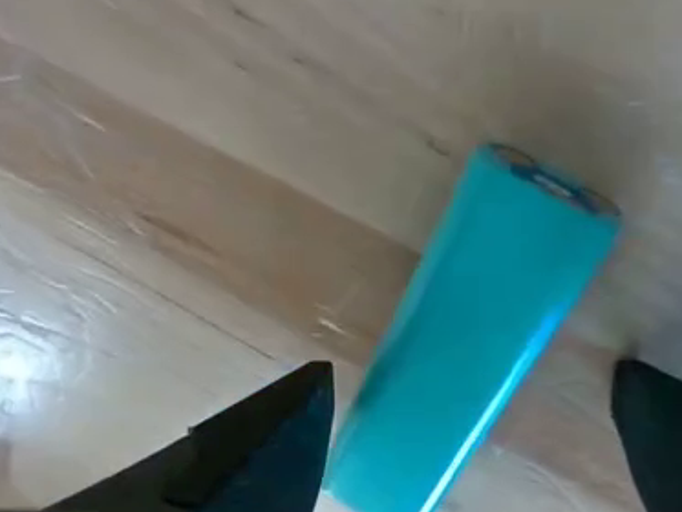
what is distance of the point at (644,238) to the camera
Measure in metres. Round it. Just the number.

0.09

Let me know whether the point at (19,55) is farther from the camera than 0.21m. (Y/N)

N

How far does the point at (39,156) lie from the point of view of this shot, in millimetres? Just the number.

134

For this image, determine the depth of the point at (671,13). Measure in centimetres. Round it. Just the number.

8

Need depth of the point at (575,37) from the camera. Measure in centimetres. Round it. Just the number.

8

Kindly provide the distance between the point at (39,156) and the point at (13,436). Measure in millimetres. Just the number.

85

